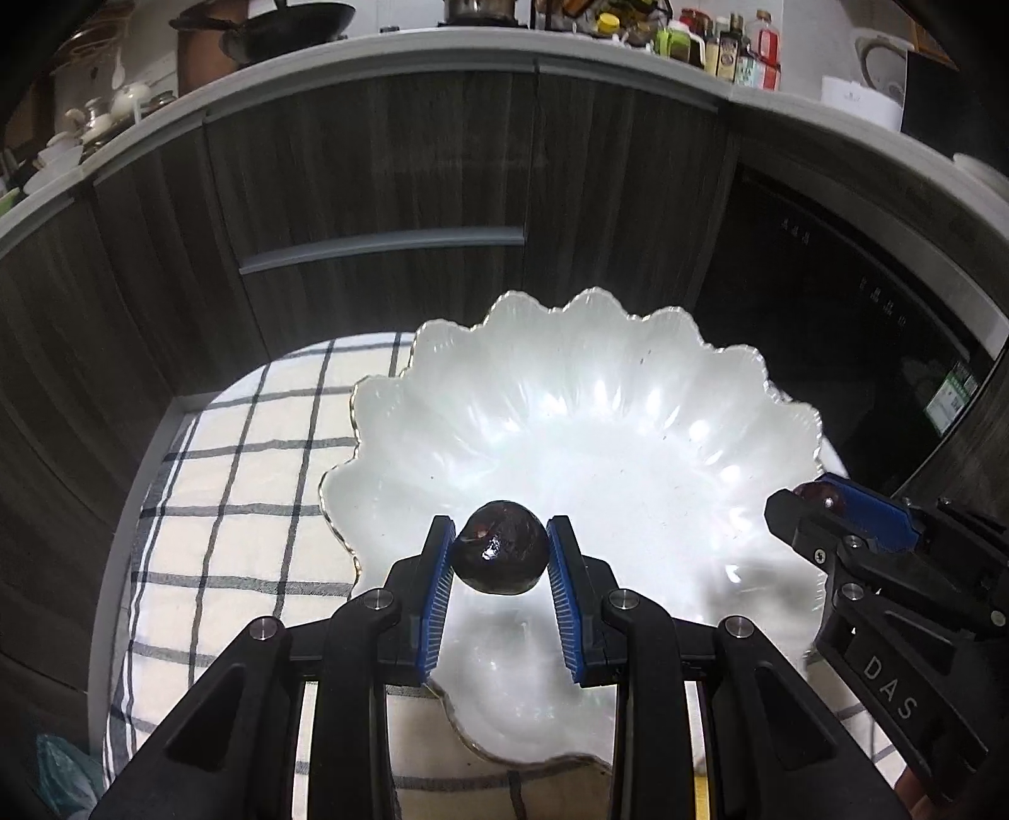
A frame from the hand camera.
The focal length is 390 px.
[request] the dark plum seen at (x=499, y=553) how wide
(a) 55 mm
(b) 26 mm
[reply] b
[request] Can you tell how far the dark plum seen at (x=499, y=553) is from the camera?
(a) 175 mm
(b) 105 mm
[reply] b
